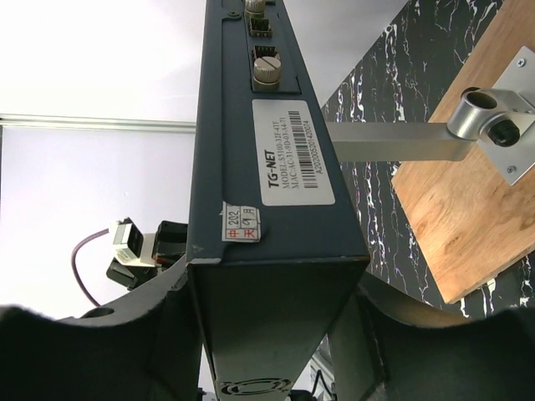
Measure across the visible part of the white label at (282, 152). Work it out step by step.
True span ≈ 1.9 cm
Opposite edges: (258, 155), (320, 149)
Span in the image = √((320 - 258)² + (155 - 149)²) = 62 px
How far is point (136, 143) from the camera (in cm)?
104.5
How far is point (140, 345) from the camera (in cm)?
5.8
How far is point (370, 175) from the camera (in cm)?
66.4
